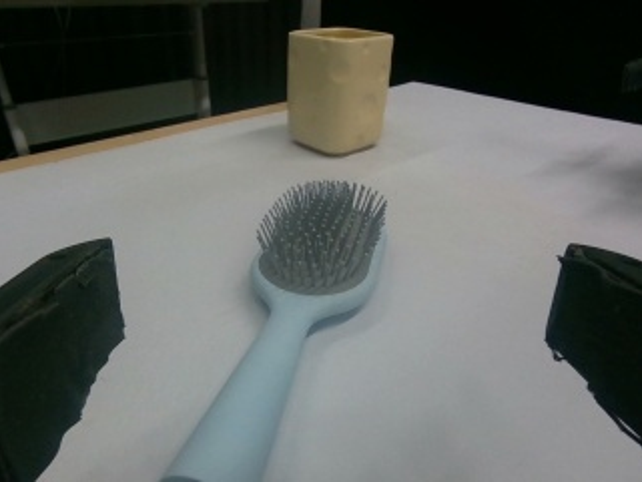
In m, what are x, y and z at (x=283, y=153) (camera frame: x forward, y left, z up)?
(0.450, 0.039, 0.091)

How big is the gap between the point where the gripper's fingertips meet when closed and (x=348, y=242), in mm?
135

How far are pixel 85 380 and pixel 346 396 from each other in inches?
5.30

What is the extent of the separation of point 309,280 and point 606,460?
0.466 ft

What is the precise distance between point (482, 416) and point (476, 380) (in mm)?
20

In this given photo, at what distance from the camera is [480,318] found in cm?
24.4

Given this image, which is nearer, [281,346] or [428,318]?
[281,346]

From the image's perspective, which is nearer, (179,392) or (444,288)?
(179,392)

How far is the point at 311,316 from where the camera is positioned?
21.0cm

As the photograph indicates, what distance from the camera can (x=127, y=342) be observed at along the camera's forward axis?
0.21 m

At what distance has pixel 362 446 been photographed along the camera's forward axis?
0.17 meters

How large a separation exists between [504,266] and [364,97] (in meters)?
0.22

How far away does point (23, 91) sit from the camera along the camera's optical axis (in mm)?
1489

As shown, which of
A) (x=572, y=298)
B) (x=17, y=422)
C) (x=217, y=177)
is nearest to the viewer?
(x=17, y=422)

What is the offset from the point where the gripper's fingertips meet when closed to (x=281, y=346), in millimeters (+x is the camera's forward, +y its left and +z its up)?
(72, 20, -38)

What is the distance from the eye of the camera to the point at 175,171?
1.304 feet

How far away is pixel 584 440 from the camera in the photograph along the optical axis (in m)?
0.18

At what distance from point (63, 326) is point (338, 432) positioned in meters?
0.13

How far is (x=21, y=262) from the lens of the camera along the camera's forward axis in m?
0.26

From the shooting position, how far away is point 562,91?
761 millimetres

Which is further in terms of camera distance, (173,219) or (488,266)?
(173,219)

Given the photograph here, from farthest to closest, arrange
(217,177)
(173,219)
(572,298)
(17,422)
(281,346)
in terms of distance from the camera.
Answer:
(217,177)
(173,219)
(281,346)
(572,298)
(17,422)

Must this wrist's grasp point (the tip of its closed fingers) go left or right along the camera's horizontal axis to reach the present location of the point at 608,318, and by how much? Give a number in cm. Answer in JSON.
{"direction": "right", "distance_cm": 4.7}

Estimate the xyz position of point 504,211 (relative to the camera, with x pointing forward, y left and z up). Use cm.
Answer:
(35.6, -14.6, 2.3)

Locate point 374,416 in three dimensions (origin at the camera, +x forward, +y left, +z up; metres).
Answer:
(0.184, -0.022, -0.074)

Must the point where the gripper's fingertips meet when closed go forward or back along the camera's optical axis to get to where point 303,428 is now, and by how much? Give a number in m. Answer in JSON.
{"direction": "forward", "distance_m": 0.064}

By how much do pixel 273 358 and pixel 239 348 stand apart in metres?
0.04
